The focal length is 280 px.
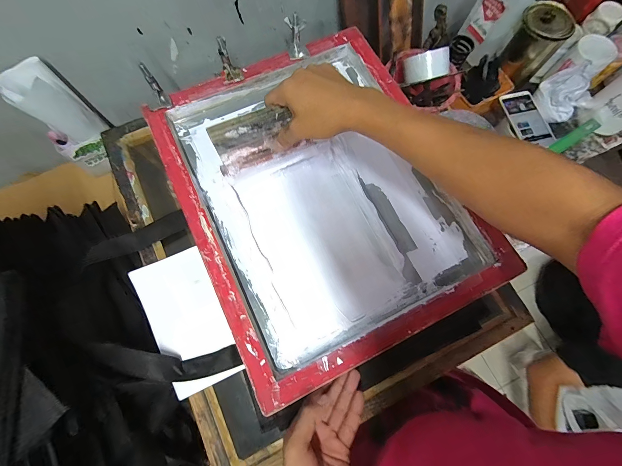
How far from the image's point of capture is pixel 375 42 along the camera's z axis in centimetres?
61.5

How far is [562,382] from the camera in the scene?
3.137 feet

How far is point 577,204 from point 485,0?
0.68 meters

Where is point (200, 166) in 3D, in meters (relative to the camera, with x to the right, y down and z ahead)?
(-0.186, -0.112, 0.467)

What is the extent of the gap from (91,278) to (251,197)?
27.4 cm

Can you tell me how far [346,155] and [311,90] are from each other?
0.565 ft

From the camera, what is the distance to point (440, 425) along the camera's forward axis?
0.30 metres

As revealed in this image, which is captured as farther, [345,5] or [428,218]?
[345,5]

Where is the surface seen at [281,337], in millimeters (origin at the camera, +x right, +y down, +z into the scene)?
(-41, 148, 395)

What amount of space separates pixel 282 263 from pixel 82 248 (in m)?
0.33

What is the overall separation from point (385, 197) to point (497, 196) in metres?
0.21

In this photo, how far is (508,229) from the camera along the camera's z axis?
0.878ft

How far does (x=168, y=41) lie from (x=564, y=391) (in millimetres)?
1805

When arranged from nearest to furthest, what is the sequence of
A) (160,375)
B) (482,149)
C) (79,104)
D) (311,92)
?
(482,149), (311,92), (160,375), (79,104)

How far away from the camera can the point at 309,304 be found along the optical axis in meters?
0.41

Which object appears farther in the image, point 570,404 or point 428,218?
point 570,404

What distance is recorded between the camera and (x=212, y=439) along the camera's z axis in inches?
14.94

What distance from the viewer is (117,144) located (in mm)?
479

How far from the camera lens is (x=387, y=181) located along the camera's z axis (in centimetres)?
46.6

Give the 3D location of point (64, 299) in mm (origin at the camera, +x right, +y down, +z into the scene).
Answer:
(-341, 92, 384)

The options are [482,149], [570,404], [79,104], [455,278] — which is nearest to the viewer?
[482,149]

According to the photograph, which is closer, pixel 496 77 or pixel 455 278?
pixel 455 278

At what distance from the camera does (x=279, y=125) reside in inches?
14.37
